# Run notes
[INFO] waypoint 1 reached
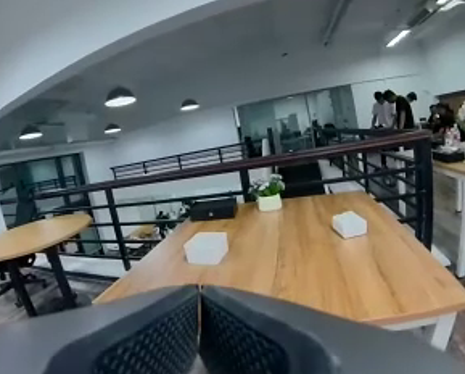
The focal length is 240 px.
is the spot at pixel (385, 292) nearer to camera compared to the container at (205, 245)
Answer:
yep
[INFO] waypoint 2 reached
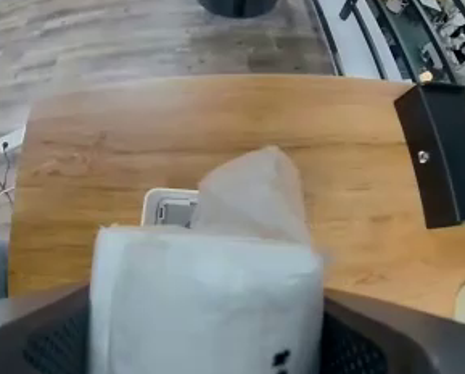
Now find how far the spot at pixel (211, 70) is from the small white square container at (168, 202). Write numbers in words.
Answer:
one hundred eighteen centimetres
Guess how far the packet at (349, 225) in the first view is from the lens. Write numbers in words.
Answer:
eighty-seven centimetres
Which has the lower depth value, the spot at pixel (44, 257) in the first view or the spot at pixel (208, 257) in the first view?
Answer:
the spot at pixel (208, 257) in the first view
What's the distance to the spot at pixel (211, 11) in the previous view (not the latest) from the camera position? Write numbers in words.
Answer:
one hundred sixty-one centimetres
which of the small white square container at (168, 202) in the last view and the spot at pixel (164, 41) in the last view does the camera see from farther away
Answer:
the spot at pixel (164, 41) in the last view
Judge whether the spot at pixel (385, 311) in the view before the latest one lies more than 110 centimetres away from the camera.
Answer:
nope
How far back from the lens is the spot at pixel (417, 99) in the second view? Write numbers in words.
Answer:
thirty-seven centimetres
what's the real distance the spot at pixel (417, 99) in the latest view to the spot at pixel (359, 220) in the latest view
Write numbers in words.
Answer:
twenty-four centimetres
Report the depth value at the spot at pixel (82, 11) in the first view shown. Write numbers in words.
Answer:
one hundred seventy centimetres
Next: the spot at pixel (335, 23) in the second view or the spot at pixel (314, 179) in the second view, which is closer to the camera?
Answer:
the spot at pixel (314, 179) in the second view
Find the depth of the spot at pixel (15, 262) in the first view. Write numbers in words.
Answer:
one hundred forty-nine centimetres
